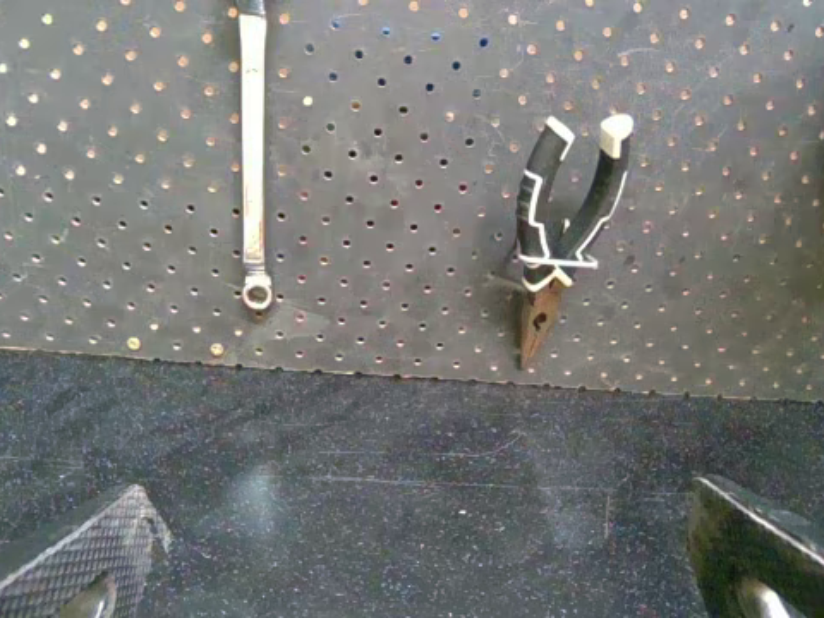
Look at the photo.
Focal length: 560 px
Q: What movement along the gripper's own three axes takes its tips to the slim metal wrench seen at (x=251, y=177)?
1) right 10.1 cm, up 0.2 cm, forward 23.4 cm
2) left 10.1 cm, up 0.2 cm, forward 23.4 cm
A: 2) left 10.1 cm, up 0.2 cm, forward 23.4 cm
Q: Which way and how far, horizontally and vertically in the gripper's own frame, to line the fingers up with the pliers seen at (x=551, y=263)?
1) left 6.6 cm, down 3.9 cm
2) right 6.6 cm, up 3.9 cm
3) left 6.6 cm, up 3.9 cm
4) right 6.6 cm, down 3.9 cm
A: 4) right 6.6 cm, down 3.9 cm
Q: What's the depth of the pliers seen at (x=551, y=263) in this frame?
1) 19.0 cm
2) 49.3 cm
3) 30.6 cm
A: 3) 30.6 cm
